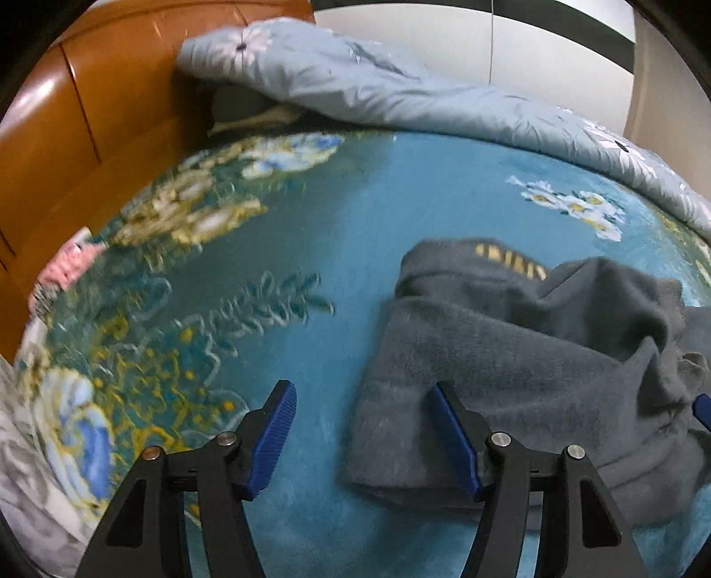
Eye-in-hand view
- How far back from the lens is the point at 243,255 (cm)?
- It's about 23.9 centimetres away.
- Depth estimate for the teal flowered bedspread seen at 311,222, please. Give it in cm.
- Estimated at 26.0 centimetres.
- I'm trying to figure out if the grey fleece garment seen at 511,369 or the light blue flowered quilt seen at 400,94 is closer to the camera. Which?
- The grey fleece garment, it seems.
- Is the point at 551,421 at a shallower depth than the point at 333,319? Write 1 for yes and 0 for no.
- 1
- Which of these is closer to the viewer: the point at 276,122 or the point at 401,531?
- The point at 401,531 is closest.
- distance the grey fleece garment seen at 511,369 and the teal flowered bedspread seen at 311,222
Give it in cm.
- About 22.5 centimetres.
